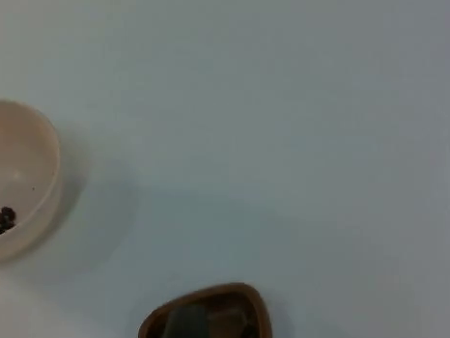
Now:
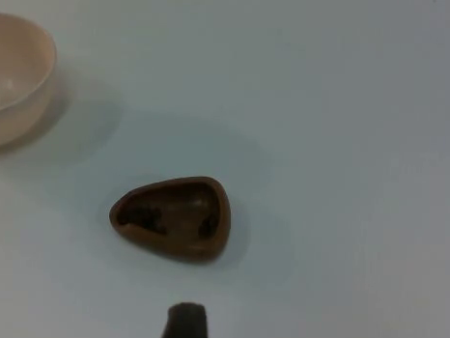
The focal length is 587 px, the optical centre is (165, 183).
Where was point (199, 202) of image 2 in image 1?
[233, 309]
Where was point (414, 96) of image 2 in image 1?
out of view
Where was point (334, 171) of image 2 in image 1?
[383, 252]
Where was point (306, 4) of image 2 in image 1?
[332, 28]
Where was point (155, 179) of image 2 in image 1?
[183, 278]
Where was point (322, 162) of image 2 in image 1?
[367, 241]
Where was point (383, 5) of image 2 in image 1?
[421, 20]
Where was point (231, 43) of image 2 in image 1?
[251, 91]
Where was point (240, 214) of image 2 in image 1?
[282, 319]
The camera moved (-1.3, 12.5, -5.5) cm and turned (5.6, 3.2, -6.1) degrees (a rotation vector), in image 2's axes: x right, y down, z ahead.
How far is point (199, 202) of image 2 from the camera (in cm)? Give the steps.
Same point in image 1: (233, 309)
Lens distortion: small
Without the rotation = (233, 309) rotated by (-5.6, -3.2, 6.1) degrees = (184, 375)
Shift in y = 375 - 202 = 173 px
Pixels from centre = 375 - 183 = 192 px
Depth = (focal length · move down - pixels from centre · move ahead) / shift = (587 · 12.5 - 192 · (-5.5)) / 173 = (7337.5 - (-1056)) / 173 = 8393.5 / 173 = 48.5 cm
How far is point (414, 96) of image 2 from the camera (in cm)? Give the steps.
Same point in image 1: out of view, so can't triangulate
Depth by eye ≈ 57.3 cm
